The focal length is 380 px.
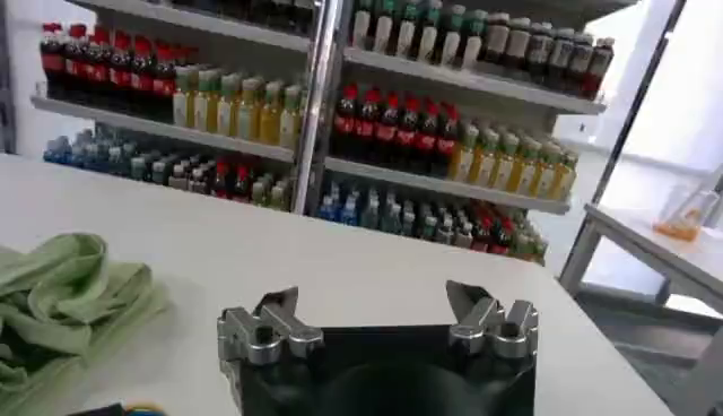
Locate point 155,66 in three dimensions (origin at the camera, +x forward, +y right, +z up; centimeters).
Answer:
(122.2, -69.5, 49.2)

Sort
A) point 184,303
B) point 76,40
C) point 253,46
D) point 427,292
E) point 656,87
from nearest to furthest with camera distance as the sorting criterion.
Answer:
point 184,303
point 427,292
point 76,40
point 253,46
point 656,87

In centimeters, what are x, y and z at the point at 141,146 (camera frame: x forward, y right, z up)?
(143.9, -87.0, 26.8)

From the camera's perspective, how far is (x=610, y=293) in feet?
7.384

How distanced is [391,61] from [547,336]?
1004 millimetres

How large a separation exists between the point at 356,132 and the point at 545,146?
0.663 m

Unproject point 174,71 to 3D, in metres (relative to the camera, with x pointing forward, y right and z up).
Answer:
(1.237, -0.639, 0.478)

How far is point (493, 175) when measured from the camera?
4.355 ft

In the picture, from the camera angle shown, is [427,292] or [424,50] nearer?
[427,292]

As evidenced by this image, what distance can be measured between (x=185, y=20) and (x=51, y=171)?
80.8 cm

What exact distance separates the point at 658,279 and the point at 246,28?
257.1cm

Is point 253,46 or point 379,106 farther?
point 253,46

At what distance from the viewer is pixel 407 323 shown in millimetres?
402

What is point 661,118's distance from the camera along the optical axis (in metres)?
1.890

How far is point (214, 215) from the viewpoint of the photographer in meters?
0.550

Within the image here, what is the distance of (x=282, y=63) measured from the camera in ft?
4.868

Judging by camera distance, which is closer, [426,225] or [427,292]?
[427,292]

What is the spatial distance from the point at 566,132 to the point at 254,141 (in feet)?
4.281

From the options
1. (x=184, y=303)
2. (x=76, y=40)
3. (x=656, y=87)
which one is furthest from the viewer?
(x=656, y=87)

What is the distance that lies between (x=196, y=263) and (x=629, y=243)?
1.080 meters

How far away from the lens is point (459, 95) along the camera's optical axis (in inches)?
60.46

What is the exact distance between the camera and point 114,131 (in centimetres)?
148.9

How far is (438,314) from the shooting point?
428mm
